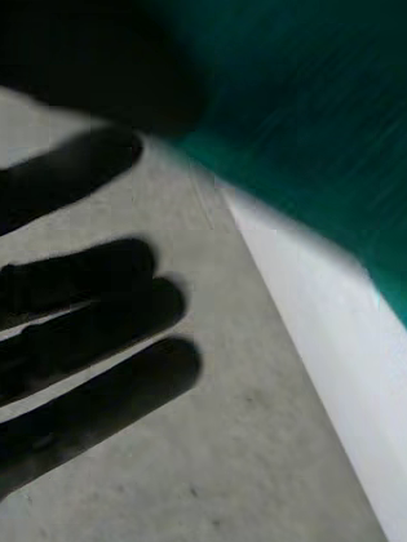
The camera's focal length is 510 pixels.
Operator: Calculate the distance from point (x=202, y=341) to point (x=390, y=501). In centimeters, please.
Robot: ~29.6 cm
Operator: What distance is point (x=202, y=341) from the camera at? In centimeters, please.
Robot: ~67.0 cm
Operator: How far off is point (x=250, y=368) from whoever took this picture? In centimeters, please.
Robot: ~63.6 cm
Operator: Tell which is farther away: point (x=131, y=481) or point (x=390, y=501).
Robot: Point (x=131, y=481)
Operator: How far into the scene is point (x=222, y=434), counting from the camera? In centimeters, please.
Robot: ~58.8 cm
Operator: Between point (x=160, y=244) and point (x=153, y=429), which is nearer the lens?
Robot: Point (x=153, y=429)
